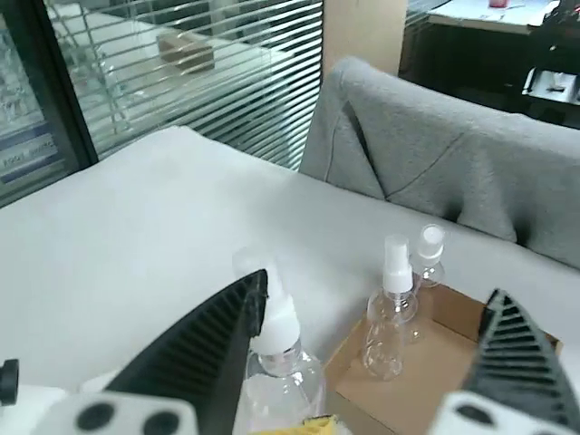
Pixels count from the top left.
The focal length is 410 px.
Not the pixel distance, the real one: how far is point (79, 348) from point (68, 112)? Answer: My estimate is 48.4 cm.
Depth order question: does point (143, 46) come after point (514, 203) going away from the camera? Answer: Yep.
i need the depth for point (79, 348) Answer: Close to 41.2 cm.
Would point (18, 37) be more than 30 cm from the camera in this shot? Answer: Yep.
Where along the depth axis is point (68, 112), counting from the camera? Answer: 72.7 cm from the camera.
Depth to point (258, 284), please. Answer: 12.4 cm from the camera.
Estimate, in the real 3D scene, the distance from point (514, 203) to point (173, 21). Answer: My estimate is 73.4 cm.
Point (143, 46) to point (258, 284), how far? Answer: approx 82.8 cm
